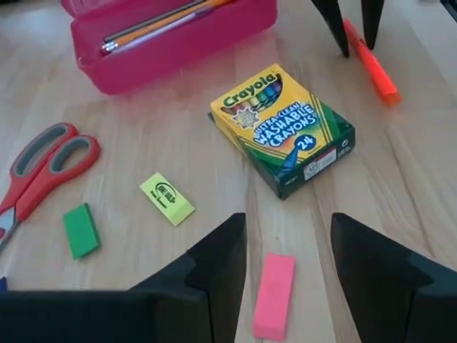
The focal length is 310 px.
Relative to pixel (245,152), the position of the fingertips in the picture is lower.
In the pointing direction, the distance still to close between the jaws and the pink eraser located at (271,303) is 54 millimeters.
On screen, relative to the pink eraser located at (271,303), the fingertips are higher.
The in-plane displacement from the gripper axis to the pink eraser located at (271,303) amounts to 5 millimeters to the left and 83 millimeters down.
